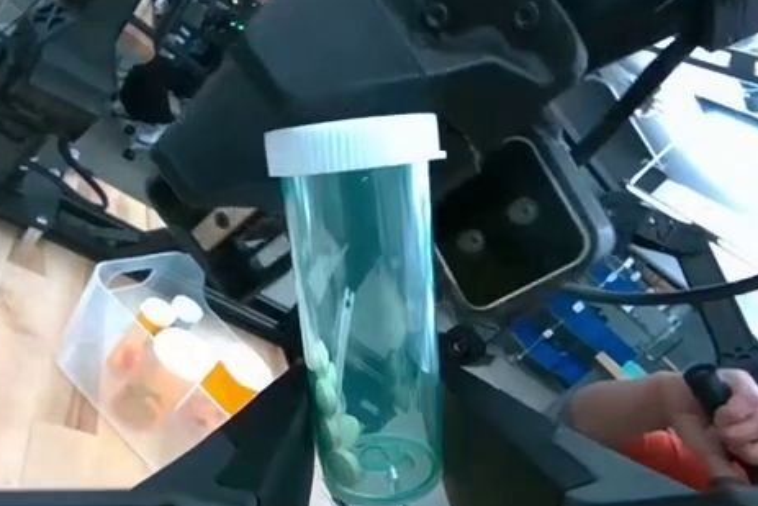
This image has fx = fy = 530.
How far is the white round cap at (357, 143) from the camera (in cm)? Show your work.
Real size ≈ 2.7 cm
Edges: (265, 154), (438, 135)
Apparent size = √((438 − 265)² + (154 − 135)²) = 174 px
Distance from the camera = focal length × real size ÷ apparent size = 530 × 2.7 ÷ 174 = 8.2 cm
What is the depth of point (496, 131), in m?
0.127
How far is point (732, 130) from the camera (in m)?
3.903
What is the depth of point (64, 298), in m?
0.442
